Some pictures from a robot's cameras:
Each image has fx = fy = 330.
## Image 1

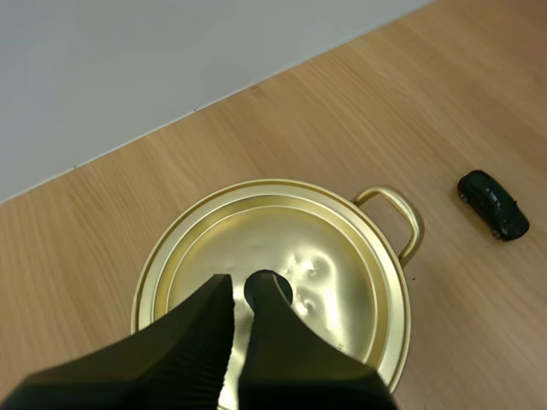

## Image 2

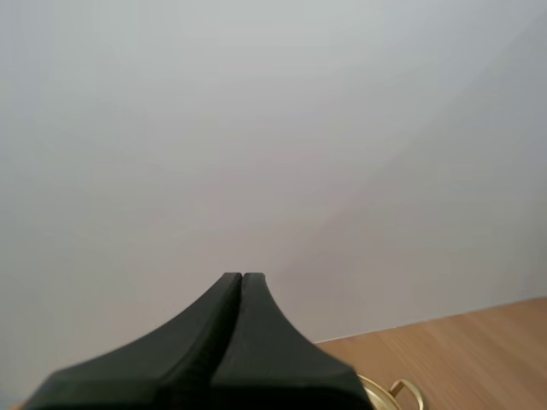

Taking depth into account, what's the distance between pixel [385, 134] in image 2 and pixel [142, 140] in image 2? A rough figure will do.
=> 35 cm
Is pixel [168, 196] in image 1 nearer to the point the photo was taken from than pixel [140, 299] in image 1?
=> nope
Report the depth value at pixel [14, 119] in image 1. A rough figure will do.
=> 27 cm
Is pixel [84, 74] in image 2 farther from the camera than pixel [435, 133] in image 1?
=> yep
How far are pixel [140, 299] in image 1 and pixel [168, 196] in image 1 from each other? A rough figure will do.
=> 14 cm
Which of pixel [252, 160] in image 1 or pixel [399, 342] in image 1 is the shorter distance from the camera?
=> pixel [399, 342] in image 1
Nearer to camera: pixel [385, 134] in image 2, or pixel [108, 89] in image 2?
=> pixel [108, 89] in image 2
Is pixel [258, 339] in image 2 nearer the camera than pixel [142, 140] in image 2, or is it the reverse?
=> pixel [258, 339] in image 2
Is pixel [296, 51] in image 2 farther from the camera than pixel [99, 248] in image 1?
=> yep
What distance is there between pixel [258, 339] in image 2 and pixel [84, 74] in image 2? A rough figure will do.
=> 46 cm
